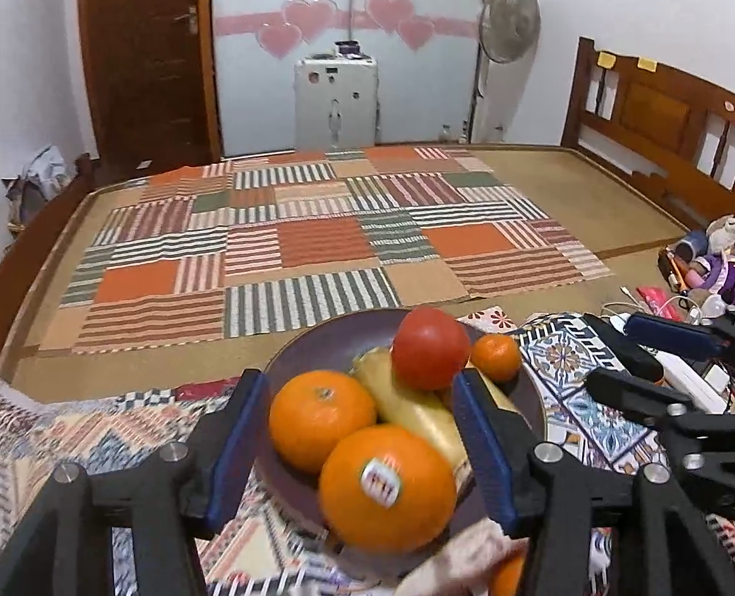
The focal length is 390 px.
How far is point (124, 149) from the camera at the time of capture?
2157mm

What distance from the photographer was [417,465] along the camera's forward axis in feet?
0.53

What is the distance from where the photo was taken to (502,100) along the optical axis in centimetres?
184.5

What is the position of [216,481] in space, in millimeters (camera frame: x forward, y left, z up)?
(73, 32, -40)

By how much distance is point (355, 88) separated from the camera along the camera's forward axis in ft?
4.93

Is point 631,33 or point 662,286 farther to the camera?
point 631,33

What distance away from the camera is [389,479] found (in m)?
0.15

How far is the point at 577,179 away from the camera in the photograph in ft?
3.94

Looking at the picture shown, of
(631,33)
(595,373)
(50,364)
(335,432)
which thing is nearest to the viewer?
(595,373)

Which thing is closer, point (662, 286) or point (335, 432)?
point (335, 432)

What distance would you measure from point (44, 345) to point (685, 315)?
1.29 metres

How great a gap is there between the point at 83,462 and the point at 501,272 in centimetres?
72.9

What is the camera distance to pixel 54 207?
765 mm

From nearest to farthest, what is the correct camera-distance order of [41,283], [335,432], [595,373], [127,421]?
[595,373] < [335,432] < [127,421] < [41,283]

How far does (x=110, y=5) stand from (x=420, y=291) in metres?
2.62

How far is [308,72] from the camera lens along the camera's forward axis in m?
1.45

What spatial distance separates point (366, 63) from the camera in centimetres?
143.9

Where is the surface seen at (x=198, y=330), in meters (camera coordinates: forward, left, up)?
(0.587, 0.273, -0.054)

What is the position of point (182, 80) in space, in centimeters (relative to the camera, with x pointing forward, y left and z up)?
(200.3, 119.0, 138.6)

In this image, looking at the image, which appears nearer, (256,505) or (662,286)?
(256,505)

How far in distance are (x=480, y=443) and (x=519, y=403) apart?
0.18 metres

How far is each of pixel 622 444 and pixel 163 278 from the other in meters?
0.76

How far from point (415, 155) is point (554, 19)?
109.5 cm
